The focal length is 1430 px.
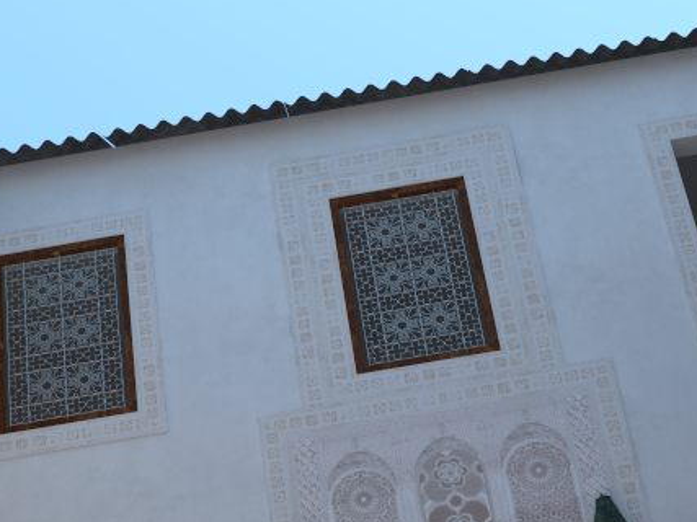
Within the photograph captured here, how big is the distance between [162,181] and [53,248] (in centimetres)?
62

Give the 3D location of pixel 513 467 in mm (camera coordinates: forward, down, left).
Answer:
(5995, 871, -699)

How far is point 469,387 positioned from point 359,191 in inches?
46.8

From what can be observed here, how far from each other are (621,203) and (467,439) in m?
1.41

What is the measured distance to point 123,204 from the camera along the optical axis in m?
6.99

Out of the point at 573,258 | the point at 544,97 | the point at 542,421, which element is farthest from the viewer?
the point at 544,97

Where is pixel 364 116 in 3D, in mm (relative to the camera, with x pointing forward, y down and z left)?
(7142, -695, -81)

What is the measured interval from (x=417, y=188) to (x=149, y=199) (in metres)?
1.29

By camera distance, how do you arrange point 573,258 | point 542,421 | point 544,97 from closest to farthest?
point 542,421 → point 573,258 → point 544,97

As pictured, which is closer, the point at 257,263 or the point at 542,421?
the point at 542,421

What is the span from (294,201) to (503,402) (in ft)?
4.82

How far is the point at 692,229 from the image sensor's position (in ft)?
21.6

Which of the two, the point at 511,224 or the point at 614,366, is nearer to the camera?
the point at 614,366

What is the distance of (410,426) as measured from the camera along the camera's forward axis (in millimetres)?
6152

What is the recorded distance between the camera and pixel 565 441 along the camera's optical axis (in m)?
6.04

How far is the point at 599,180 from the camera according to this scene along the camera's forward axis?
679 centimetres

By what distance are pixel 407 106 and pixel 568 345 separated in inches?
61.2

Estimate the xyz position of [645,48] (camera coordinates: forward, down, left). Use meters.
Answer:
(7.22, -1.03, -1.46)

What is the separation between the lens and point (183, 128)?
7.20 meters

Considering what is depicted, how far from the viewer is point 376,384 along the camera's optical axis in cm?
629

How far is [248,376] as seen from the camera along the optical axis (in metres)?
6.39

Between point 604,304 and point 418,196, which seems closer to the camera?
point 604,304

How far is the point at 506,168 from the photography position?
6.87 meters
